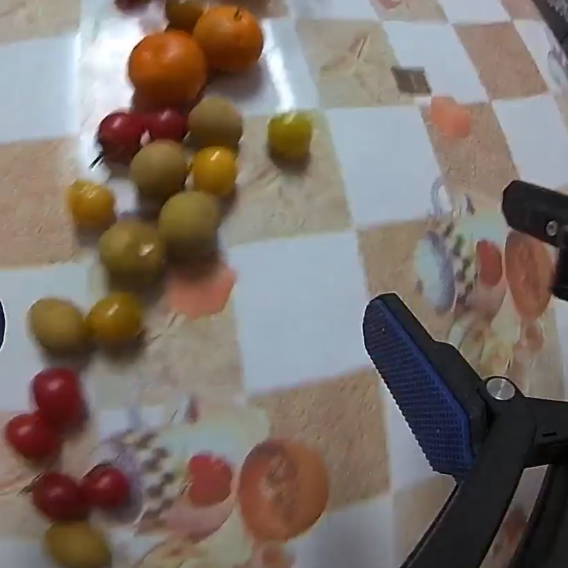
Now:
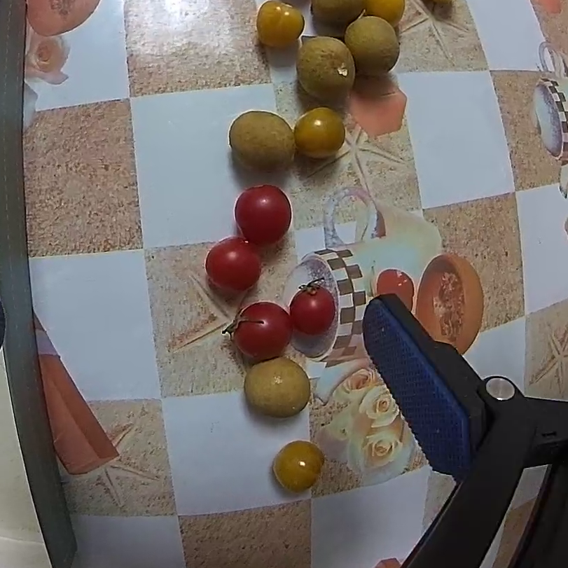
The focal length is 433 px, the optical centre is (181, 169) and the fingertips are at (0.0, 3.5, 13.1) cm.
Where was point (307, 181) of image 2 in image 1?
[112, 365]
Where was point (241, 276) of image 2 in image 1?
[35, 448]
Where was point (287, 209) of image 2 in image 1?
[79, 393]
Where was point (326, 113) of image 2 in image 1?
[123, 301]
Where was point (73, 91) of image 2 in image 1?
out of view
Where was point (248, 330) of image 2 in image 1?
[42, 496]
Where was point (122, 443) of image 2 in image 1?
out of view
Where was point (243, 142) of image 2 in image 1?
[36, 328]
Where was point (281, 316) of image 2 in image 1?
[73, 488]
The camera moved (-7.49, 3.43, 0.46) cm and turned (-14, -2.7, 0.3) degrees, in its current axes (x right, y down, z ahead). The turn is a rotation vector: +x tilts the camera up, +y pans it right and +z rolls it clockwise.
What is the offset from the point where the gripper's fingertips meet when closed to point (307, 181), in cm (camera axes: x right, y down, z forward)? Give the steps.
In image 1: (112, 365)
Lens distortion: significant, but it mostly cancels in the depth
With the camera's turn undone = (112, 365) rotated by (14, 2.7, -0.3) degrees = (138, 248)
Shift in x = 138 - 307 = -169 px
Pixels from centre = 138 - 181 = -43 px
Depth = (focal length * move right - pixels from centre * move ahead) / shift = (433 * (-7.49) - (-43) * 0.46) / (-169) = (-3243.17 - (-19.78)) / (-169) = -3223.39 / (-169) = 19.1 cm
Right of the camera = (x - centre x) * depth / focal length = (307 - 181) * 19.1 / 433 = 5.6 cm
Down from the camera = (y - centre y) * depth / focal length = (181 - 169) * 19.1 / 433 = 0.5 cm
Offset = (right, down, depth) - fingertips = (5.6, 0.5, 19.1) - (0.0, 3.5, 13.1) = (5.6, -3.0, 6.0) cm
If I closed now, would that point be between the fingertips? no
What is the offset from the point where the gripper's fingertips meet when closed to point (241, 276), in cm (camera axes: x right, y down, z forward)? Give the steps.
In image 1: (35, 448)
Lens distortion: too large to triangulate
Estimated depth ≈ 16.1 cm
Right of the camera = (x - centre x) * depth / focal length = (241 - 181) * 16.1 / 433 = 2.2 cm
Down from the camera = (y - centre y) * depth / focal length = (276 - 169) * 16.1 / 433 = 4.0 cm
Offset = (right, down, depth) - fingertips = (2.2, 4.0, 16.1) - (0.0, 3.5, 13.1) = (2.2, 0.5, 3.0) cm
If I closed now, would that point be between the fingertips? no
